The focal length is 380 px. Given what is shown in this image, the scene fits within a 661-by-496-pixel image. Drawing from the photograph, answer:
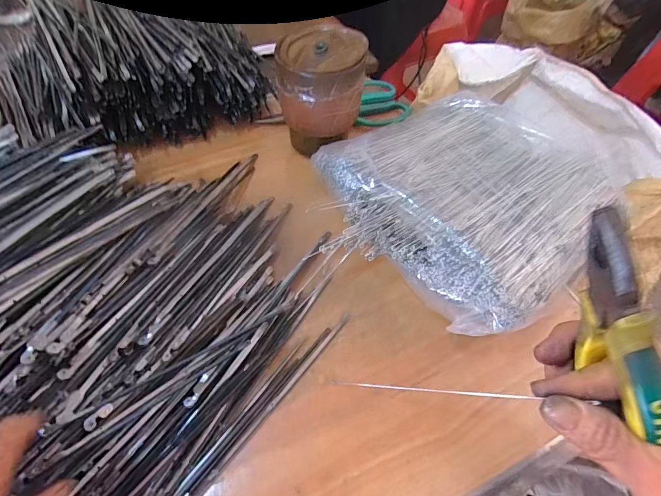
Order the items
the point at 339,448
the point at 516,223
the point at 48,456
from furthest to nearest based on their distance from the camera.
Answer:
the point at 516,223
the point at 339,448
the point at 48,456

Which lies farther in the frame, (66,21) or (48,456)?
(66,21)

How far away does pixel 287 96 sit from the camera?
0.364 metres

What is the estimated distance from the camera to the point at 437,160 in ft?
1.121

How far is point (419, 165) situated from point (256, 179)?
0.173 m

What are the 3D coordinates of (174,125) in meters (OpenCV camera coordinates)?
(-0.173, -0.136, 0.417)

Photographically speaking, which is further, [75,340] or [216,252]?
[216,252]

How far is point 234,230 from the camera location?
350 mm

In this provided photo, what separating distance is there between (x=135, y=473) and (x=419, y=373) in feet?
0.673

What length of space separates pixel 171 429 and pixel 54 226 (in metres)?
0.169

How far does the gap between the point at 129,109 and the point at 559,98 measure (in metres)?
0.496

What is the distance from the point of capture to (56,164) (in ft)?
0.972

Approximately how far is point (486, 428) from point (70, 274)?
1.037 ft

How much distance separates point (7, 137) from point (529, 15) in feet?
5.154

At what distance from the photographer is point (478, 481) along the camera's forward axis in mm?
255

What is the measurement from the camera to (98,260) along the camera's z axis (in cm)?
27.7

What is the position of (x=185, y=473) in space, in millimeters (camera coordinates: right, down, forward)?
(-95, 147, 245)

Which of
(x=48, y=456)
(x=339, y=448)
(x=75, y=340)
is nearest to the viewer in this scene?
(x=48, y=456)

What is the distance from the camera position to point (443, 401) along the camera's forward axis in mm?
282

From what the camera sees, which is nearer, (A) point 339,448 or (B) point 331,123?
(A) point 339,448

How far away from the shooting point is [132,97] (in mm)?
384

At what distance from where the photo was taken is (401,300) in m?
0.326

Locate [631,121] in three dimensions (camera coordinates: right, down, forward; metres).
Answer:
(0.317, -0.134, 0.395)
